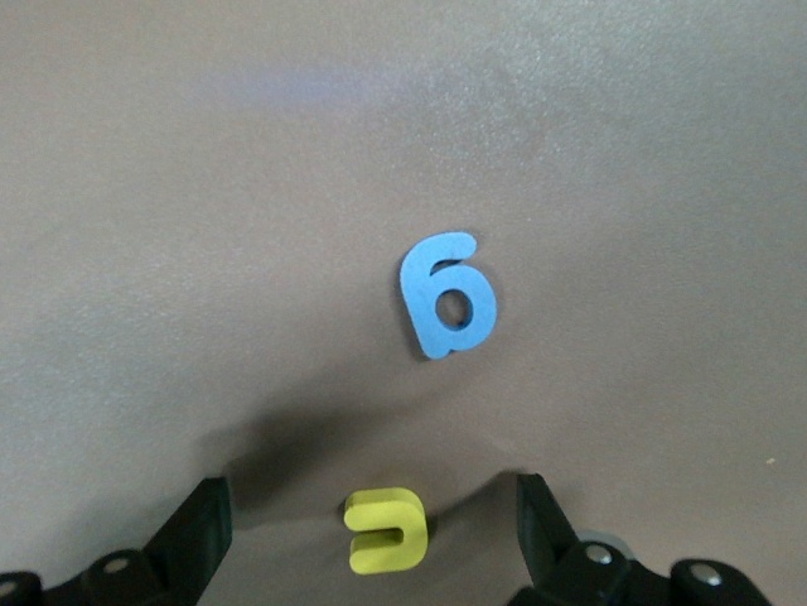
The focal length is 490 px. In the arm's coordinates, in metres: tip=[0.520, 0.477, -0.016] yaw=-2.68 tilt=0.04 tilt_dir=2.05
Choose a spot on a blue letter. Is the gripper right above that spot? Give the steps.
Blue letter: at (424, 284)
Spot straight below the gripper: (374, 482)
Error right in the picture ≈ 0.016 m
Error up in the picture ≈ 0.069 m
Picture right, in the arm's axes = (cos(yaw), sin(yaw)) = (cos(-2.68), sin(-2.68)) = (-0.895, -0.445)
Picture up, in the arm's axes = (-sin(yaw), cos(yaw)) = (0.445, -0.895)
Move = error right × picture right + error up × picture up = 0.016 × (-0.895, -0.445) + 0.069 × (0.445, -0.895) = (0.016, -0.069) m
New position = tip + move = (0.520, 0.477) + (0.016, -0.069) = (0.536, 0.408) m
Distance to move = √(0.016² + (-0.069)²) = 0.071 m
Lined up (within 0.02 m)? 0.071 ≥ 0.02, so no
